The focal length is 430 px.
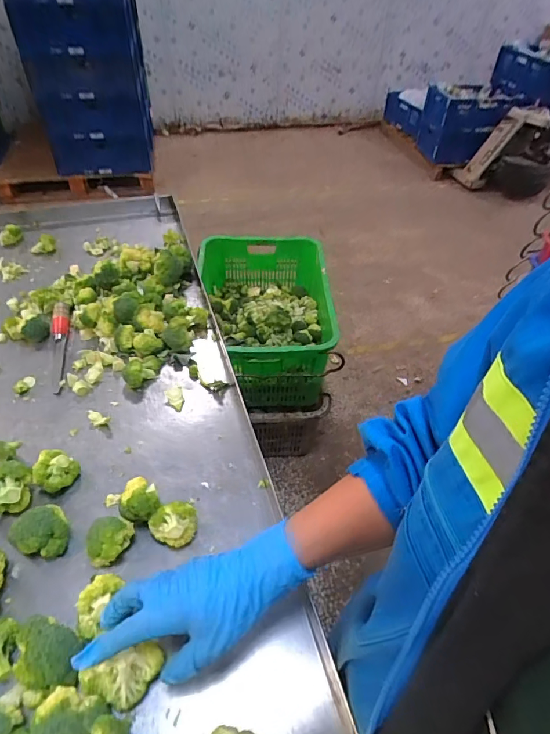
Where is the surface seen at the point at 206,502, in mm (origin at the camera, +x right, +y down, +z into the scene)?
(-85, 166, 530)

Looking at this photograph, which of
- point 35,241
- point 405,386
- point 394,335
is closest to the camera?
point 35,241

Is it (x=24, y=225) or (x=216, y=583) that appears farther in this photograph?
(x=24, y=225)

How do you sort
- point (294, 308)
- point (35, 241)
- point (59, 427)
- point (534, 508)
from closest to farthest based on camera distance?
point (534, 508), point (59, 427), point (35, 241), point (294, 308)

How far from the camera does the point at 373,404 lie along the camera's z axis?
169.3cm

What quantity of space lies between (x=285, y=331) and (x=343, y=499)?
93.4cm

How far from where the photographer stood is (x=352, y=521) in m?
0.37

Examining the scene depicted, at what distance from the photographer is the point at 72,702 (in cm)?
36.3

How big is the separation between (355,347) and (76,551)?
1.56 metres

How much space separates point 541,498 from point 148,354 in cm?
59.7

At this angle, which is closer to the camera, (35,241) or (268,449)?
(35,241)

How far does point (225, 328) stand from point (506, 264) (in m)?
1.73

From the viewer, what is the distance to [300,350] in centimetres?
112.6

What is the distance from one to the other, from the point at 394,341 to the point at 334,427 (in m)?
0.57

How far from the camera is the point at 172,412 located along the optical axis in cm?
62.8

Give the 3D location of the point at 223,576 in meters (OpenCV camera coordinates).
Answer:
(-0.044, 0.180, 0.369)

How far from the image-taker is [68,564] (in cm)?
47.3

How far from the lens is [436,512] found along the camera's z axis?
24.6cm

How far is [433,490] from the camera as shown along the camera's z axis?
25.0 centimetres

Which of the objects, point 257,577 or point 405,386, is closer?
point 257,577

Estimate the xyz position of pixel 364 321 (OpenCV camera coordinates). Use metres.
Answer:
(0.425, -0.217, 2.052)

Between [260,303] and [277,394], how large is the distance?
30.3 centimetres

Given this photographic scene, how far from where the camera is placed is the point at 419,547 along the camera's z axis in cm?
25.8
